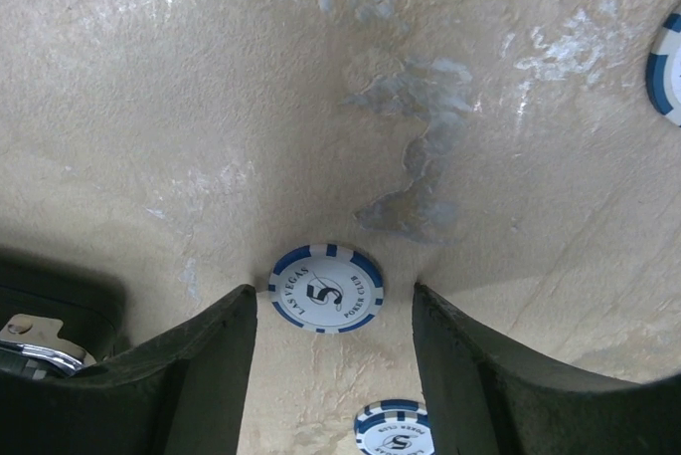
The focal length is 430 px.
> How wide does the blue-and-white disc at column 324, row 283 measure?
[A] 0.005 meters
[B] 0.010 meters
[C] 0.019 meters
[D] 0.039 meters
D
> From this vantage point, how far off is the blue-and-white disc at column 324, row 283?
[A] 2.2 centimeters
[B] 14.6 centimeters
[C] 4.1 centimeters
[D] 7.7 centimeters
B
